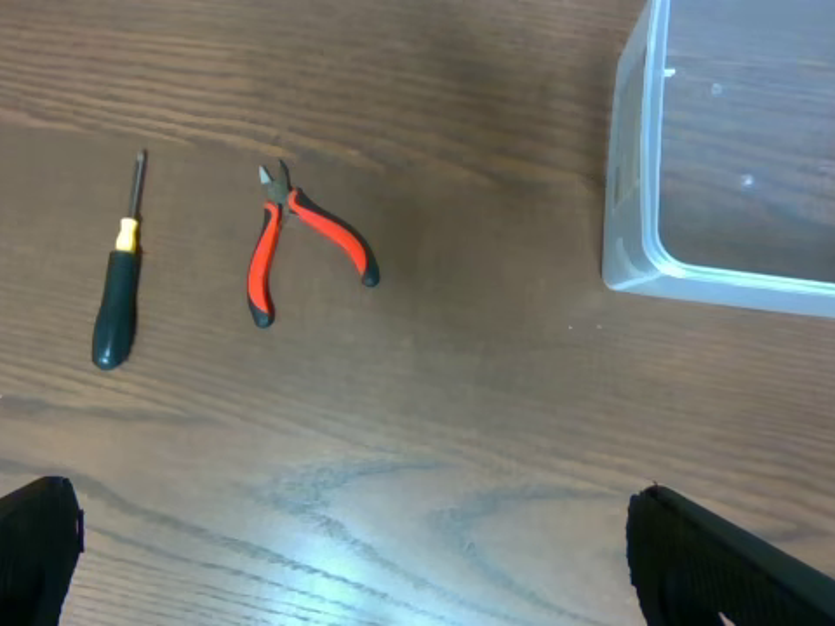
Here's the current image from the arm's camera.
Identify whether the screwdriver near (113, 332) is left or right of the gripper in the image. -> left
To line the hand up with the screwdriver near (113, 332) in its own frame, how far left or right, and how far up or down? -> left: 15.3 centimetres and down: 9.7 centimetres
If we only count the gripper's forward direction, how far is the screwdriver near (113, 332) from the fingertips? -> 24.5 centimetres
